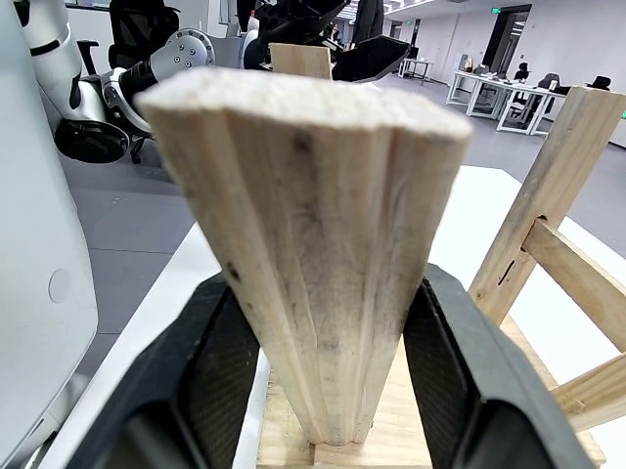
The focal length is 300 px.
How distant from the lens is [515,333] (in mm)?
318

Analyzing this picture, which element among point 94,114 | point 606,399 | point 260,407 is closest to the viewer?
point 606,399

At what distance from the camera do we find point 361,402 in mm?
115

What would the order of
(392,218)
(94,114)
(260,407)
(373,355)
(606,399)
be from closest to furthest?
(392,218)
(373,355)
(606,399)
(260,407)
(94,114)

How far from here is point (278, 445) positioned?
0.602ft

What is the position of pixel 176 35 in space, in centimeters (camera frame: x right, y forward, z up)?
(-15.5, 31.1, 22.4)

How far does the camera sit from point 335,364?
88 mm

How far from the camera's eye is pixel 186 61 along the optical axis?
0.312 metres

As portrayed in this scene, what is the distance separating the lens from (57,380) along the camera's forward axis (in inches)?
7.39

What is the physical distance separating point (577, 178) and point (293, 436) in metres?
0.233

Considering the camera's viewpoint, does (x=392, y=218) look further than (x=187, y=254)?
No

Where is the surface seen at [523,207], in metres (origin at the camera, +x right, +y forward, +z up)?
(0.128, 0.191, 0.026)

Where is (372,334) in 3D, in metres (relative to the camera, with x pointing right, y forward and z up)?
(0.013, 0.077, -0.022)

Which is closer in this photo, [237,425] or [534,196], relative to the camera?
[237,425]

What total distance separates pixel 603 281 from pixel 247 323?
178 millimetres

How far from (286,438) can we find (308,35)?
1.003 ft

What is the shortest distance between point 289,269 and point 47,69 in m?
0.378

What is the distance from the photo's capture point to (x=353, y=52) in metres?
0.240

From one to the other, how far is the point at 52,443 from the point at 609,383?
0.344m

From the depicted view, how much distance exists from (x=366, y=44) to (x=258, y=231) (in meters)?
0.248

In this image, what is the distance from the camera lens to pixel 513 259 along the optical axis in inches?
8.16

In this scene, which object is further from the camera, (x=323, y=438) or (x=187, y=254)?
(x=187, y=254)

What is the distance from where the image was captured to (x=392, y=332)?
0.260ft
